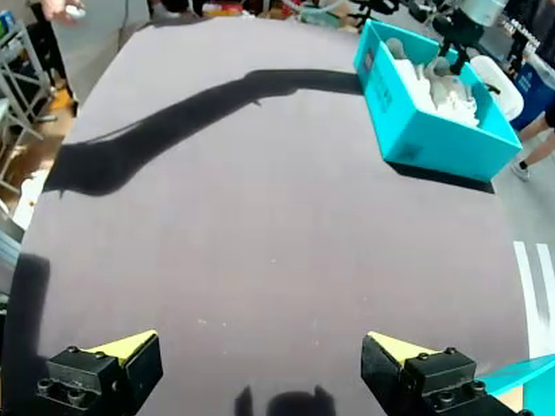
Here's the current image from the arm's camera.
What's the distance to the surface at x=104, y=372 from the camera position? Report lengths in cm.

~5.9 centimeters

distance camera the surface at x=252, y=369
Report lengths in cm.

~31.4 centimeters

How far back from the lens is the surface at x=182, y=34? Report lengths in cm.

~69.1 centimeters

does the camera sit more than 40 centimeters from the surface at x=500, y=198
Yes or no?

Yes

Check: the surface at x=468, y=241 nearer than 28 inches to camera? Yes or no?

Yes

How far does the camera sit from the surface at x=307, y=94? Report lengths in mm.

~584 millimeters

